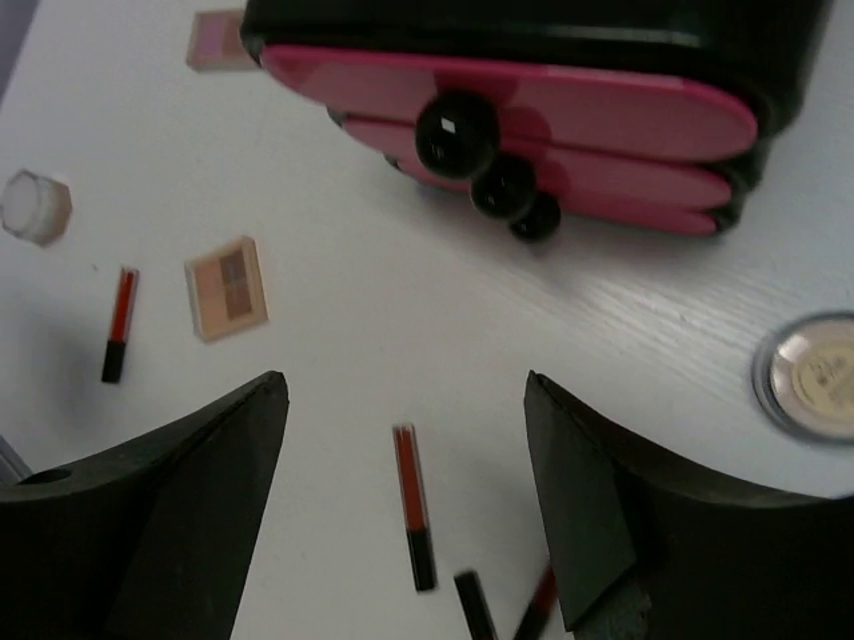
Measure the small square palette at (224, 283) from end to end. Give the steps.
Physical size ≈ 7.0 cm
Edge pixels: (219, 250), (233, 333)
Apparent size = √((233 − 219)² + (333 − 250)²) = 84 px
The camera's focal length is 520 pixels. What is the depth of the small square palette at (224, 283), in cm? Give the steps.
Distance from the camera = focal length × physical size ÷ apparent size = 520 × 7.0 ÷ 84 = 43.3 cm
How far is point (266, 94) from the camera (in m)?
0.42
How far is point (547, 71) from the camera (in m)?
0.15
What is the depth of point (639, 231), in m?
0.30
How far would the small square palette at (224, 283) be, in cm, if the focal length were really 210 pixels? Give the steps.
Distance from the camera = focal length × physical size ÷ apparent size = 210 × 7.0 ÷ 84 = 17.5 cm
